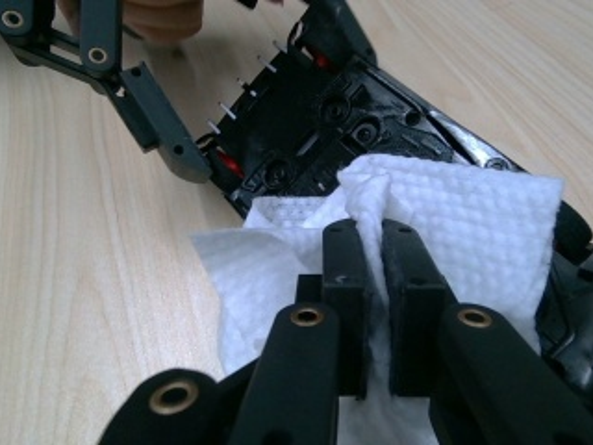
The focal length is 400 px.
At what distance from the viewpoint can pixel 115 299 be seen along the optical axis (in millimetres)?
152

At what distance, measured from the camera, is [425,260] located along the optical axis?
7.7cm

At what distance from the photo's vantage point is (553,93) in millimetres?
189

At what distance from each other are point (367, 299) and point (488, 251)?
35 mm

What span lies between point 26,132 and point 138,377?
0.500ft

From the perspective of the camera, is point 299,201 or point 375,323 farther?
point 299,201

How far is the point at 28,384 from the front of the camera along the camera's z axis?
13.8 cm

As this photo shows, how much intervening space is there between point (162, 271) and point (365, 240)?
9.4 centimetres

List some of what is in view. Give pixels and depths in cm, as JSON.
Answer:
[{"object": "crumpled white wipe", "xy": [471, 223], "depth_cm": 9.2}]

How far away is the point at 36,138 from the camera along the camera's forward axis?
21.2cm

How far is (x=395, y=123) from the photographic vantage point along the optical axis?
132 mm

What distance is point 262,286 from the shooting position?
9.8cm

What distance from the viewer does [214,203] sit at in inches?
6.84

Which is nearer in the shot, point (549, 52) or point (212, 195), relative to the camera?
point (212, 195)

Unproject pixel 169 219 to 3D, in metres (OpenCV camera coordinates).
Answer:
(-0.052, -0.001, 0.171)

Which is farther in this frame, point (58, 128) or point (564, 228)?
point (58, 128)

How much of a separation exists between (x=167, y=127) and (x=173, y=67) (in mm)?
121

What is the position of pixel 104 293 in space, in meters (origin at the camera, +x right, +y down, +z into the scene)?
(-0.071, 0.026, 0.154)
